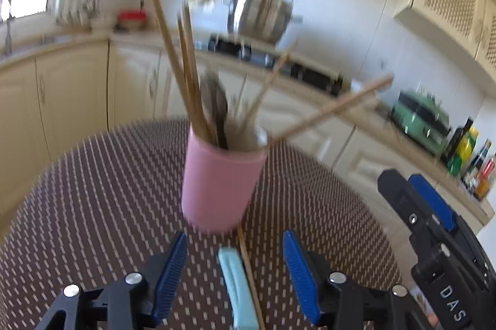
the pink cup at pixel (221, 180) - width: 0.074 m
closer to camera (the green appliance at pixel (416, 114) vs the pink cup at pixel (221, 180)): the pink cup
